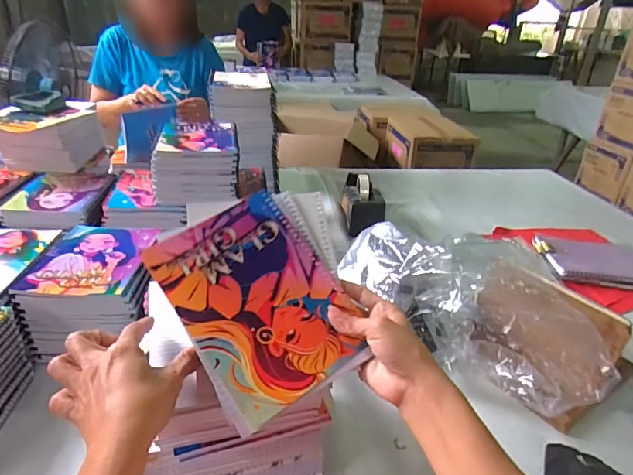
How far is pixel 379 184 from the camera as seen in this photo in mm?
1267

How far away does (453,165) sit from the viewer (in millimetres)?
1942

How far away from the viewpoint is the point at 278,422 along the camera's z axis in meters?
0.41

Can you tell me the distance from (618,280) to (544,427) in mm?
490

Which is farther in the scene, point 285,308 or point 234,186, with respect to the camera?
point 234,186

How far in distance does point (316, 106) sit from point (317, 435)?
2057 mm

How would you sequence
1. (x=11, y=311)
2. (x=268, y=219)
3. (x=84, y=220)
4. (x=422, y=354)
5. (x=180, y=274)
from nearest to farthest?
1. (x=422, y=354)
2. (x=180, y=274)
3. (x=268, y=219)
4. (x=11, y=311)
5. (x=84, y=220)

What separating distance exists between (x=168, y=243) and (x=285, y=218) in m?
0.12

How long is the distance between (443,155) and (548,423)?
1.53m

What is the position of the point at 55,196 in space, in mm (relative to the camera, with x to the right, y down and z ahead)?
(-502, -80, 833)

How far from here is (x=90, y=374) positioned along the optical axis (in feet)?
1.07

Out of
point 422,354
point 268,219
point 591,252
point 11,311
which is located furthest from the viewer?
point 591,252

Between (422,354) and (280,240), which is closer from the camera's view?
(422,354)

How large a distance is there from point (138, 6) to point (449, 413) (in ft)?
4.43

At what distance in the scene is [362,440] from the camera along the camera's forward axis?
0.53 m

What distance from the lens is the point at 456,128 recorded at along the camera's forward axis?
193.1cm

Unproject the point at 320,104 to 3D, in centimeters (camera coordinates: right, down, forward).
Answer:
(2.3, -70.8, 229.8)

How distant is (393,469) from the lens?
1.626 ft

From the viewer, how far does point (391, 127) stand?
206.7 centimetres

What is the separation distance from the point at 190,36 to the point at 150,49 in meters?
0.13

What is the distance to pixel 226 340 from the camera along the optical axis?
1.255 ft

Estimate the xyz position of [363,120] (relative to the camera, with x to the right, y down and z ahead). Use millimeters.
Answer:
(238, -595, 2199)

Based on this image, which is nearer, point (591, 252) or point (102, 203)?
point (102, 203)
